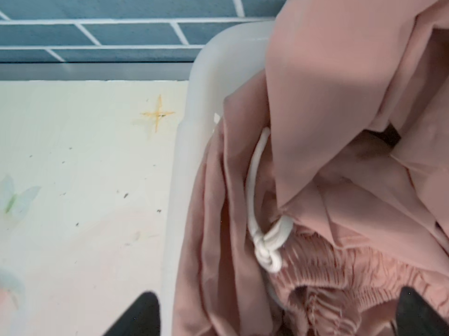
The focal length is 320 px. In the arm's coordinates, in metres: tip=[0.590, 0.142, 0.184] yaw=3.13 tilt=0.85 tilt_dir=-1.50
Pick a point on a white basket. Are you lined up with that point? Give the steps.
White basket: at (228, 63)
Spot straight below the gripper: (288, 277)
Error right in the picture ≈ -0.029 m
Error up in the picture ≈ 0.117 m
Picture right, in the arm's axes = (cos(yaw), sin(yaw)) = (cos(3.13), sin(3.13)) = (-1.000, 0.012)
Picture up, in the arm's axes = (-sin(yaw), cos(yaw)) = (-0.012, -1.000)
Move = error right * picture right + error up * picture up = -0.029 * (-1.000, 0.012) + 0.117 * (-0.012, -1.000) = (0.028, -0.117) m
New position = tip + move = (0.590, 0.142) + (0.028, -0.117) = (0.618, 0.025) m
Distance to move = sqrt(0.028^2 + (-0.117)^2) = 0.120 m
Lined up (within 0.02 m)? 0.120 >= 0.02, so no
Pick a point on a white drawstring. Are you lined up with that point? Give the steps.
White drawstring: at (272, 237)
Spot straight below the gripper: (288, 277)
Error right in the picture ≈ -0.003 m
Error up in the picture ≈ 0.022 m
Picture right, in the arm's axes = (cos(yaw), sin(yaw)) = (cos(3.13), sin(3.13)) = (-1.000, 0.012)
Picture up, in the arm's axes = (-sin(yaw), cos(yaw)) = (-0.012, -1.000)
Move = error right * picture right + error up * picture up = -0.003 * (-1.000, 0.012) + 0.022 * (-0.012, -1.000) = (0.003, -0.022) m
New position = tip + move = (0.590, 0.142) + (0.003, -0.022) = (0.593, 0.120) m
Distance to move = sqrt(0.003^2 + (-0.022)^2) = 0.022 m
Lined up (within 0.02 m)? 0.022 >= 0.02, so no
